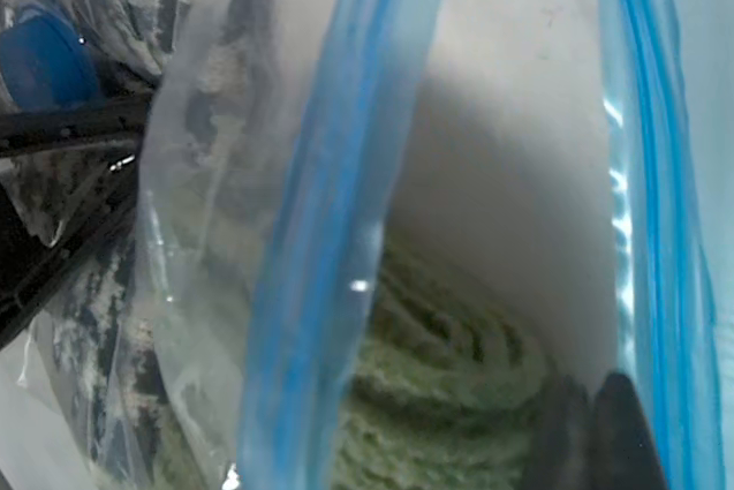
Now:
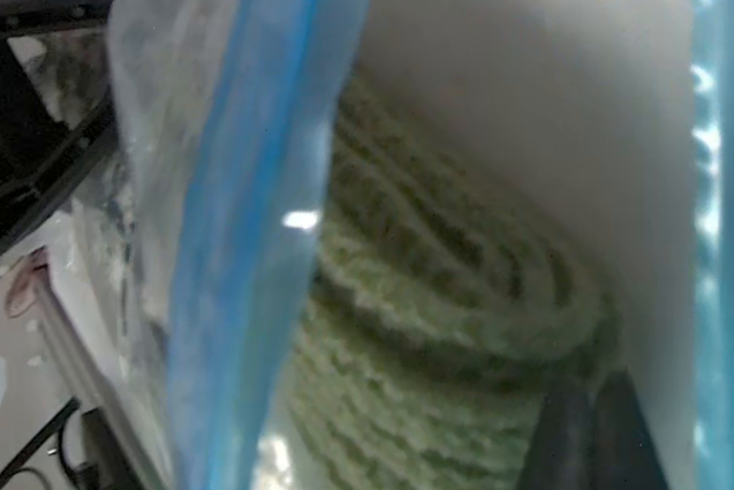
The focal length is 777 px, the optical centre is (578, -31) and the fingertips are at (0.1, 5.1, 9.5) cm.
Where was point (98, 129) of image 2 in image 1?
[78, 242]
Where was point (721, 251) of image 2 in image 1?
[635, 315]
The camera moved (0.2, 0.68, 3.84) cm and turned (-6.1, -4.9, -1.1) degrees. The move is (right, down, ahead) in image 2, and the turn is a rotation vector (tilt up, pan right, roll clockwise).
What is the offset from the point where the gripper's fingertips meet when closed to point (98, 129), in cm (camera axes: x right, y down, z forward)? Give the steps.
Match in image 1: (78, 242)
Lens distortion: small
Without the rotation = (78, 242) rotated by (6.1, 4.9, 1.1) degrees = (176, 133)
Parallax in x = 176 − 98 = 78 px
Pixels from centre = 176 − 578 = -402 px
Depth = (focal length × move right − pixels from centre × move ahead) / parallax = (777 × 0.2 − (-402) × 3.84) / 78 = (155.4 − (-1543.68)) / 78 = 1699.08 / 78 = 21.8 cm
Right of the camera ≈ -13.5 cm
Down from the camera ≈ 4.2 cm
From the fingertips = (right, down, depth) − fingertips = (-13.5, 4.2, 21.8) − (0.1, 5.1, 9.5) = (-13.6, -0.9, 12.3) cm
Is that point where the fingertips would close? no
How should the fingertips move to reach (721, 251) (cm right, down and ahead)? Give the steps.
Match in image 1: (635, 315)
Lens distortion: small, but non-square pixels can throw off triangulation
Depth ≈ 11.7 cm
Right of the camera ≈ 2.2 cm
Down from the camera ≈ 4.0 cm
From the fingertips = (right, down, depth) − fingertips = (2.2, 4.0, 11.7) − (0.1, 5.1, 9.5) = (2.1, -1.1, 2.2) cm
Is that point where the fingertips would close? no
